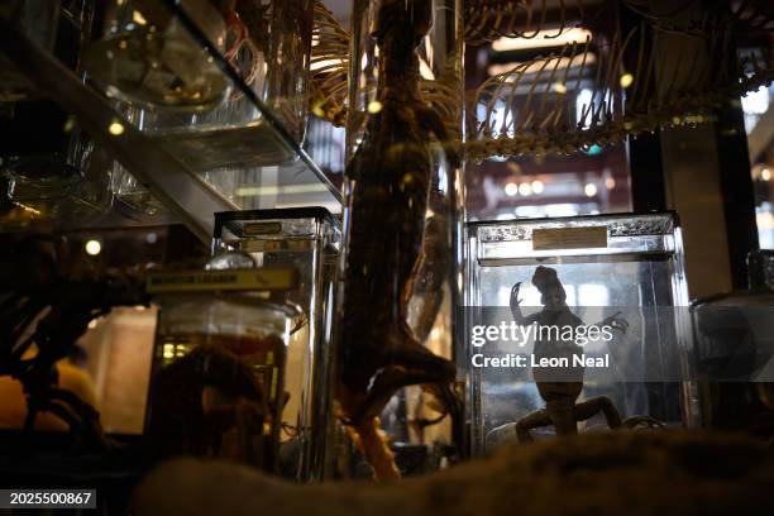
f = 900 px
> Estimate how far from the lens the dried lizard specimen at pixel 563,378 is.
About 98.6 centimetres from the camera.
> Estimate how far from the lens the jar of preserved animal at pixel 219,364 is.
About 78.0 centimetres from the camera.
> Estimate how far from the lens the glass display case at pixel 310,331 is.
About 102.4 centimetres from the camera.
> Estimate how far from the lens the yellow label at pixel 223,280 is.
About 77.8 centimetres from the camera.
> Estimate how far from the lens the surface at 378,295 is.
About 83.3 centimetres from the camera.
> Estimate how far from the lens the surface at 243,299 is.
About 79.2 centimetres from the camera.
